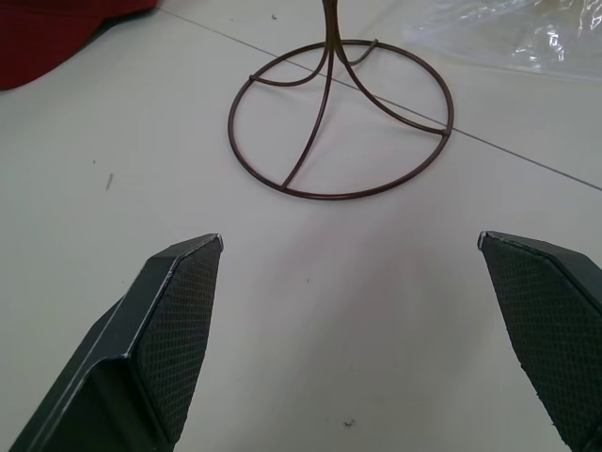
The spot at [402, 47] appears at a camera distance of 311 millimeters.
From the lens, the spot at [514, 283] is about 86 millimeters away.
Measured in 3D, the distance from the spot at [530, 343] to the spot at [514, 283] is 13 millimeters.
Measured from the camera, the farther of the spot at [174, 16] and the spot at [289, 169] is the spot at [174, 16].
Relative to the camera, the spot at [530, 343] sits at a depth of 80 millimeters.
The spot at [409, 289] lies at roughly 181 millimeters from the camera.
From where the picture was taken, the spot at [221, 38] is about 358 millimeters away.
